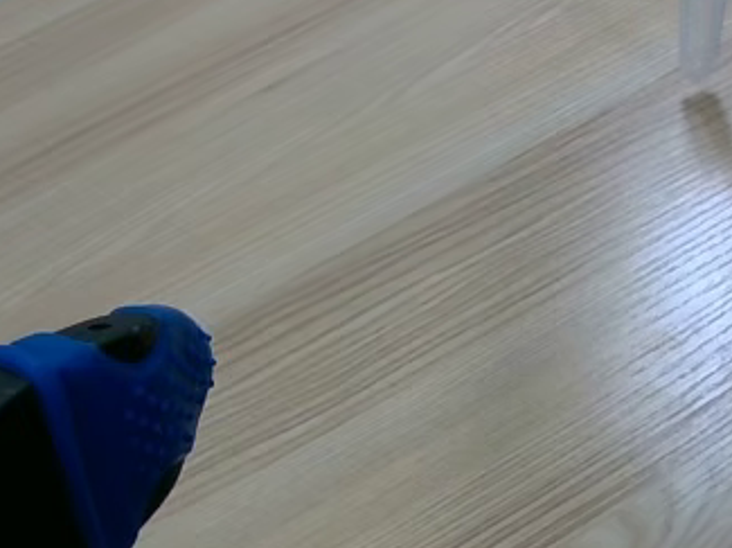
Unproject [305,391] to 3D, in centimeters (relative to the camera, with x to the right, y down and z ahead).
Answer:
(-2.3, 4.6, 35.1)

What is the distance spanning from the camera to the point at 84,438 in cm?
9.4

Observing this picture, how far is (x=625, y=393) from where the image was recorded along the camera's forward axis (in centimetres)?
30.1

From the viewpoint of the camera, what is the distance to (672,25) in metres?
0.411

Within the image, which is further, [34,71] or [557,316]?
[34,71]

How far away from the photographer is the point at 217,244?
1.382 feet

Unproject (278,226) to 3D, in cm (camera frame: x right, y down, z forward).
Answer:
(-3.9, -2.1, 41.5)

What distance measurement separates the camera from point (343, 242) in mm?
394

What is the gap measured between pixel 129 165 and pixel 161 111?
4.1 cm

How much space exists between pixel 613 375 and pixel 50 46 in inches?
17.11

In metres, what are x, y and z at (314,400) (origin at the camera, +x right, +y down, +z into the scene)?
(-0.019, 0.049, 0.346)

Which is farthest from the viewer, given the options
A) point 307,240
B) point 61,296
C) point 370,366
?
point 61,296

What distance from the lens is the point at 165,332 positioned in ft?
0.342

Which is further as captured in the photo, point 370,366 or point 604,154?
point 604,154

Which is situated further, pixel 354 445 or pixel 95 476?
pixel 354 445

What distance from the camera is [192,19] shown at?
55.4 centimetres

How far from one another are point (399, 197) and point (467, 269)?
0.057 metres

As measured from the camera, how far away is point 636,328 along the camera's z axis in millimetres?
316

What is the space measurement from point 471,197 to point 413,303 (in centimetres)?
5.9

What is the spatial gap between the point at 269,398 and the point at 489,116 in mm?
167

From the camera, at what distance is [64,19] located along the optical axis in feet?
1.977

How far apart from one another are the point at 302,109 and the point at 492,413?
0.702 ft

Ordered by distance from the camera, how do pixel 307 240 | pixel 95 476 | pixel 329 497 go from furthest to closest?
pixel 307 240, pixel 329 497, pixel 95 476
